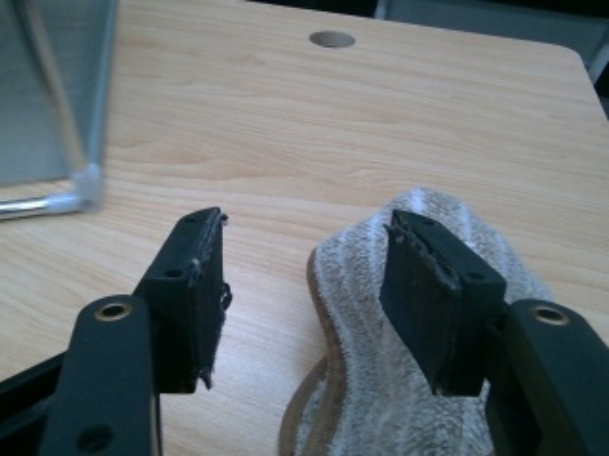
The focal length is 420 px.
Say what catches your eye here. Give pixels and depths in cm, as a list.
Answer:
- slipper [354, 379]: 14.6 cm

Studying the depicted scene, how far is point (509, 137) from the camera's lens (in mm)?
323

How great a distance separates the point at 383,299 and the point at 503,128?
28.0 cm

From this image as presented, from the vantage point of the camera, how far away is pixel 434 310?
0.08m

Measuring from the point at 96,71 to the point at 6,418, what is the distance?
381mm

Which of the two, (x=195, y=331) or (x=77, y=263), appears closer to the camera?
(x=195, y=331)

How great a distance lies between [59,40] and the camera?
1.333ft

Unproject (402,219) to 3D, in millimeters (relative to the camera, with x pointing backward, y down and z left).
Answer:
(-99, -2, -23)

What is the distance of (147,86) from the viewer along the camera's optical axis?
0.35 metres

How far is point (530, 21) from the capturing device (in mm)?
1457

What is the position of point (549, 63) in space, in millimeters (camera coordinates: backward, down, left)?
(-432, -165, -244)

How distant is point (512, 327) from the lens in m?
0.07

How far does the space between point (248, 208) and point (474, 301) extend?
0.606 feet

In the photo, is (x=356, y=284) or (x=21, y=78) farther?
(x=21, y=78)

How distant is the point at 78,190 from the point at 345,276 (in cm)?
17.8

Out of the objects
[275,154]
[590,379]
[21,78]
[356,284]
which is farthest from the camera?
[21,78]

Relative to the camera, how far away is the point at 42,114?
0.30 meters

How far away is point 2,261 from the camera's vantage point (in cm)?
20.2
